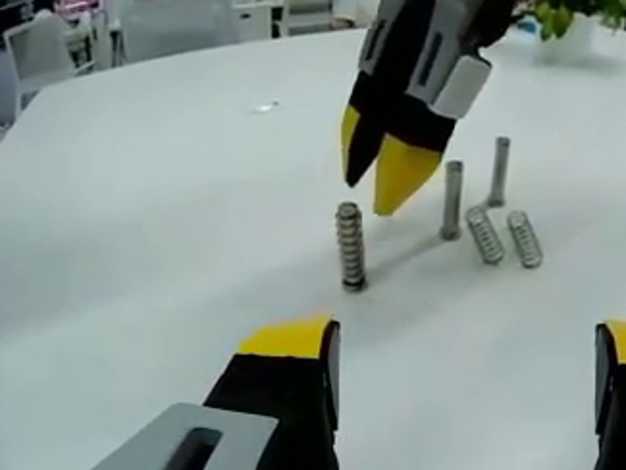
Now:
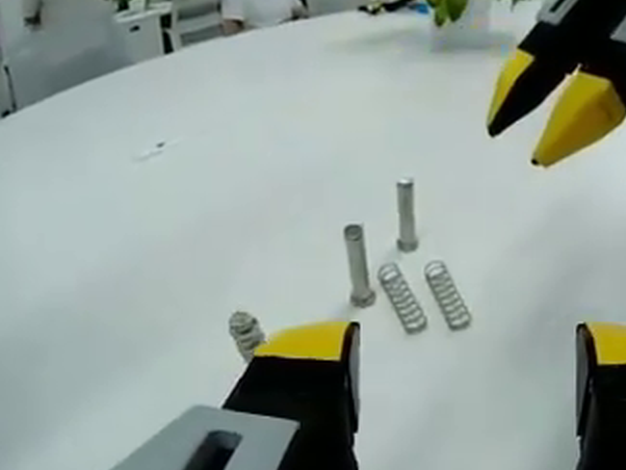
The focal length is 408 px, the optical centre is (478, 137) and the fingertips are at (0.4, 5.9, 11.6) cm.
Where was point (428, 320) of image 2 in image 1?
[505, 257]
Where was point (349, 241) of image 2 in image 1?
[450, 174]
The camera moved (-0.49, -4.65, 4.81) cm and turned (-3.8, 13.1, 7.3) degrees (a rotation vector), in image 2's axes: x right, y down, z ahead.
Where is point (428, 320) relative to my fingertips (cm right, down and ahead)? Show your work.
Same point in image 1: (505, 257)
Lens distortion: too large to triangulate
Depth ≈ 23.6 cm
Right of the camera ≈ -3.1 cm
Down from the camera ≈ 11.4 cm
From the fingertips = (right, down, depth) - fingertips = (-3.1, 11.4, 23.6) - (0.4, 5.9, 11.6) = (-3.5, 5.5, 12.0) cm
If I closed now, would that point be between the fingertips? no
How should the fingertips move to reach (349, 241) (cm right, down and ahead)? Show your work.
Same point in image 1: (450, 174)
Lens distortion: too large to triangulate
Depth ≈ 22.0 cm
Right of the camera ≈ -7.3 cm
Down from the camera ≈ 6.0 cm
From the fingertips = (right, down, depth) - fingertips = (-7.3, 6.0, 22.0) - (0.4, 5.9, 11.6) = (-7.7, 0.1, 10.4) cm
If I closed now, would that point be between the fingertips? no
